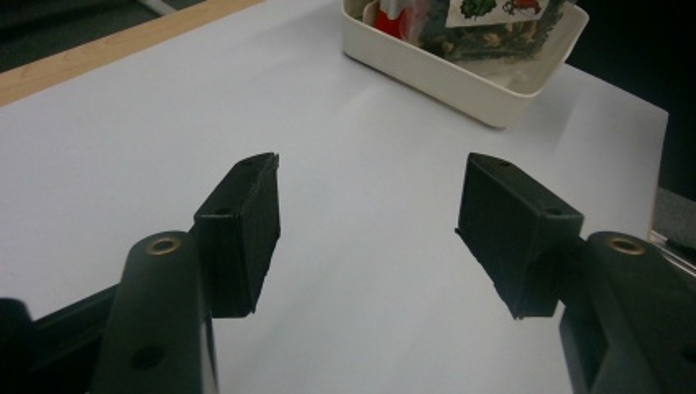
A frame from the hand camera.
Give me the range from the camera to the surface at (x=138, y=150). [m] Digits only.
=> 0.291
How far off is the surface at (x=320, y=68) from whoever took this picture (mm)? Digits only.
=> 398
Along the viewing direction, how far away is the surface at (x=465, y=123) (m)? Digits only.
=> 0.378
